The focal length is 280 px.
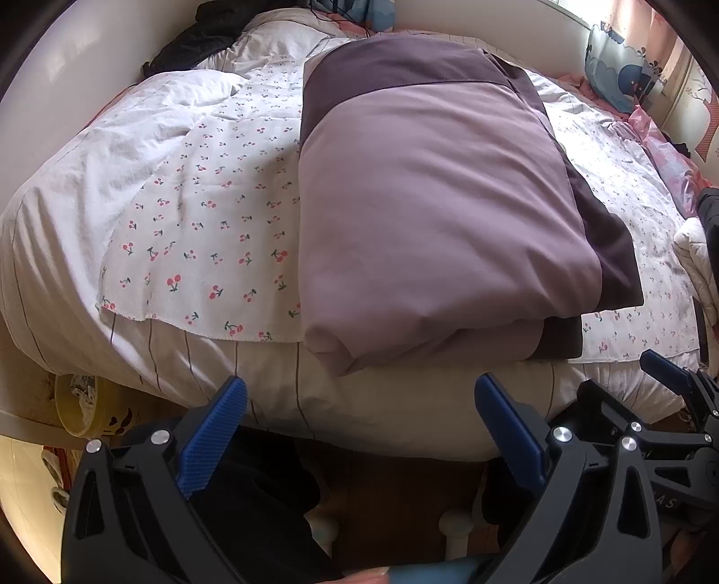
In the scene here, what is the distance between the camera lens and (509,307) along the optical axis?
125mm

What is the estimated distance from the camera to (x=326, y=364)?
16.1 cm

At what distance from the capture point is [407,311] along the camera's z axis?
4.82 inches

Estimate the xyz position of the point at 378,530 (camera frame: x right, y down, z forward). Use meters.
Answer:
(0.042, 0.523, 0.472)

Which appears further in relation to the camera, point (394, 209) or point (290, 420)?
point (290, 420)

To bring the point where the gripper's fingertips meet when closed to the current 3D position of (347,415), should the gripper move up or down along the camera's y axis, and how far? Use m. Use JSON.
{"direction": "down", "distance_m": 0.055}

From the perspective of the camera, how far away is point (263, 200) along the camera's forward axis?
0.29 metres

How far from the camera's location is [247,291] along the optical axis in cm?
22.8

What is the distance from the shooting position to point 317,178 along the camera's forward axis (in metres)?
0.16

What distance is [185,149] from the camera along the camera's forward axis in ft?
1.02

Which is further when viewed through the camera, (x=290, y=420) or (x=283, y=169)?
(x=283, y=169)

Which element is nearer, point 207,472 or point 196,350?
point 207,472

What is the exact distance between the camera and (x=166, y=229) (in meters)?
0.25

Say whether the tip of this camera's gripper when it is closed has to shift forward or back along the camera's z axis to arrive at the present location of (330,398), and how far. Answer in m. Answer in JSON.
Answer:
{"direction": "forward", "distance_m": 0.074}

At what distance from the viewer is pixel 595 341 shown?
0.22 metres

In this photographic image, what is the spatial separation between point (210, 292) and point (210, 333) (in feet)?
0.12

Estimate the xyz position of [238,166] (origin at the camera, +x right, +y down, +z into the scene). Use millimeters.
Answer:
(-163, -182, 314)

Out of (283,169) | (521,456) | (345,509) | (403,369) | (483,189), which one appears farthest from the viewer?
(345,509)

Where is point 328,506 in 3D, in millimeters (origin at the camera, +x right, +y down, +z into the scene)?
(-72, 459, 496)

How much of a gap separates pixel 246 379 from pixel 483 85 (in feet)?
1.01

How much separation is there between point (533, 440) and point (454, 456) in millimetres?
207

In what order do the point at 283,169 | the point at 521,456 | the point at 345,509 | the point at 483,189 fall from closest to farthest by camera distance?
1. the point at 521,456
2. the point at 483,189
3. the point at 283,169
4. the point at 345,509

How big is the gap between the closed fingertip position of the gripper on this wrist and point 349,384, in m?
0.08

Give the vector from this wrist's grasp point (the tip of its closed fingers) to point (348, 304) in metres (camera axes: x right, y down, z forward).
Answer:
(-0.005, -0.034, 0.003)

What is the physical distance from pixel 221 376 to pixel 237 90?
0.59 meters

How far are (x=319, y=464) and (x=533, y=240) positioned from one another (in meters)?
0.59

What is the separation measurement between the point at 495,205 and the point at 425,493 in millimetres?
632
